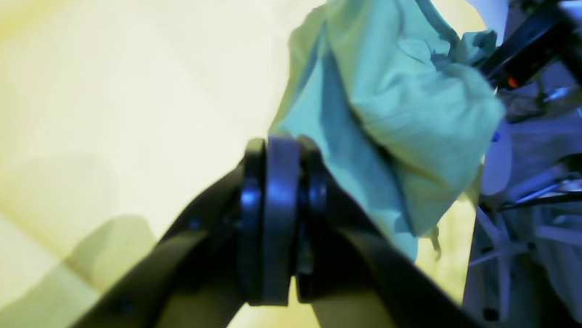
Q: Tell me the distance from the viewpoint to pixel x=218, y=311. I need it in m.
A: Maybe 0.091 m.
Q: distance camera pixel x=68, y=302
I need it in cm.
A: The depth is 15.6 cm.
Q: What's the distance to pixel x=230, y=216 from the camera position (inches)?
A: Estimated at 3.6 in.
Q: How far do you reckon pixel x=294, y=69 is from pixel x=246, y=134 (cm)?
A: That's roughly 8.1 cm.
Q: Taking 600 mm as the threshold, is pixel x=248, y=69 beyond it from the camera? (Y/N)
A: N
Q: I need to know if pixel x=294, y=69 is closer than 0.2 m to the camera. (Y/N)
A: N
